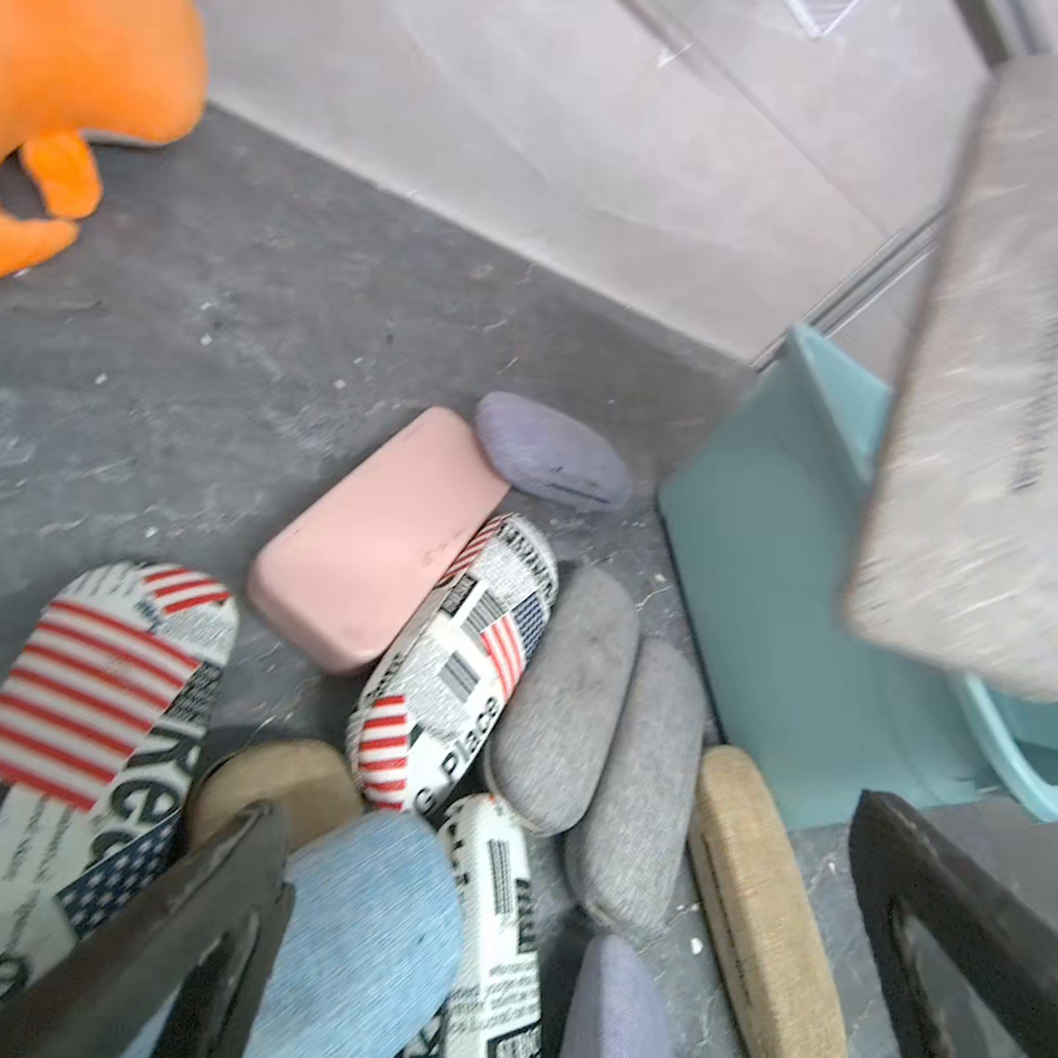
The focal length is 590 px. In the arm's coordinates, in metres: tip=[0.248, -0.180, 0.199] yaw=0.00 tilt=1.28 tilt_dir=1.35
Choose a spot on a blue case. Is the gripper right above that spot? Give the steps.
Blue case: pixel (363, 926)
Where the gripper would land: (323, 946)
Offset right in the picture ≈ 0.011 m
Offset up in the picture ≈ 0.005 m
Picture right, in the arm's axes = (cos(yaw), sin(yaw)) = (cos(0.00), sin(0.00)) = (1.000, 0.000)
Picture up, in the arm's axes = (-sin(yaw), cos(yaw)) = (0.000, 1.000)
Move = offset right × picture right + offset up × picture up = 0.011 × (1.000, 0.000) + 0.005 × (0.000, 1.000) = (0.011, 0.005) m
Target = tip + move = (0.248, -0.180) + (0.011, 0.005) = (0.259, -0.175) m
Length of the move = √(0.011² + 0.005²) = 0.012 m
Lined up (within 0.02 m)? 0.012 < 0.02, so yes
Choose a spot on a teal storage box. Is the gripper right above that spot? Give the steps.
Teal storage box: pixel (783, 584)
Where the gripper would land: (323, 946)
Offset right in the picture ≈ 0.241 m
Offset up in the picture ≈ 0.201 m
Picture right, in the arm's axes = (cos(yaw), sin(yaw)) = (cos(0.00), sin(0.00)) = (1.000, 0.000)
Picture up, in the arm's axes = (-sin(yaw), cos(yaw)) = (0.000, 1.000)
Move = offset right × picture right + offset up × picture up = 0.241 × (1.000, 0.000) + 0.201 × (0.000, 1.000) = (0.241, 0.201) m
Target = tip + move = (0.248, -0.180) + (0.241, 0.201) = (0.489, 0.021) m
Length of the move = √(0.241² + 0.201²) = 0.314 m
Lined up (within 0.02 m)? 0.314 ≥ 0.02, so no
